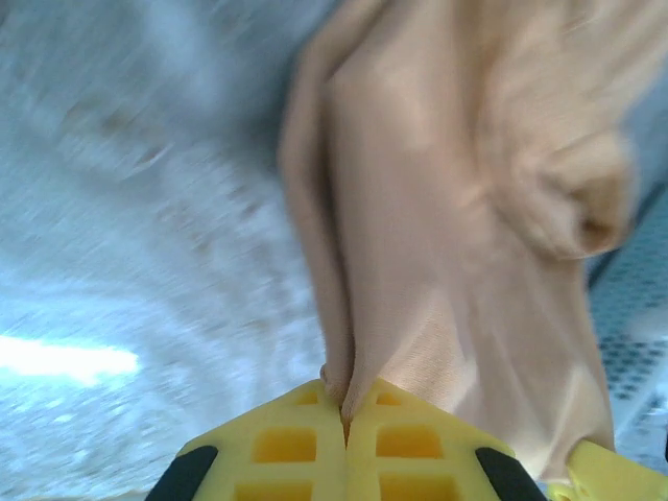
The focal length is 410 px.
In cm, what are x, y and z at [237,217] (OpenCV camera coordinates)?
(-3.2, -1.1, 12.9)

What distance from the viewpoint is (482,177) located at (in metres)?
0.20

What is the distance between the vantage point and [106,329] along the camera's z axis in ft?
0.39

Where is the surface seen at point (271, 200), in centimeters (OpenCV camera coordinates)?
(-2.2, -1.7, 13.5)

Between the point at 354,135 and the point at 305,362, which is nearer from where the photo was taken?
the point at 354,135

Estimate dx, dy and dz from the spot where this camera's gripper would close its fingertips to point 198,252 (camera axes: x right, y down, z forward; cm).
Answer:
(-4.5, -3.5, 3.3)

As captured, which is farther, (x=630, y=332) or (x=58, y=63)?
(x=630, y=332)

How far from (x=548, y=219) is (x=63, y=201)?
0.23m

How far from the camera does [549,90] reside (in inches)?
8.01

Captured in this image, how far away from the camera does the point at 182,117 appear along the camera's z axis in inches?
4.12

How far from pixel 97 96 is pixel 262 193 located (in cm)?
5.3

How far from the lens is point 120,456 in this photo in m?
0.14

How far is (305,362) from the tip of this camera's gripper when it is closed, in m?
0.10

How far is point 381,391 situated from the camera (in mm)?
82

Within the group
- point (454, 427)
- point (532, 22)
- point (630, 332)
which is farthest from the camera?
point (630, 332)

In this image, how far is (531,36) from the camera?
0.18 m

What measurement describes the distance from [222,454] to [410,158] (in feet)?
0.42

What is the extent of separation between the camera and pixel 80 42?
85 mm

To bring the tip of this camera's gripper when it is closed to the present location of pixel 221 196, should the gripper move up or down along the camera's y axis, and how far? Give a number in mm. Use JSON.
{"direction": "up", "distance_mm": 51}

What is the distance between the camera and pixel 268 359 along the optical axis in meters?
0.17

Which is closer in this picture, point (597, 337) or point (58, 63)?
point (58, 63)

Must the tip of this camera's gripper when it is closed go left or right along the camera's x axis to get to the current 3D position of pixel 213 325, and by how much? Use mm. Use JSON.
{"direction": "left", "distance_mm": 45}

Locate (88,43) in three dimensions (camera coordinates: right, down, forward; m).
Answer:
(-0.053, -0.044, 0.085)

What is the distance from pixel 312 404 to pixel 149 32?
8.8cm

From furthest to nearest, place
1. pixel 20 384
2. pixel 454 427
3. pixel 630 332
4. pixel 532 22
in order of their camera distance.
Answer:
1. pixel 630 332
2. pixel 532 22
3. pixel 20 384
4. pixel 454 427

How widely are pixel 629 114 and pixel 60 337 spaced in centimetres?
36.2

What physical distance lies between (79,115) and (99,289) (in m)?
0.05
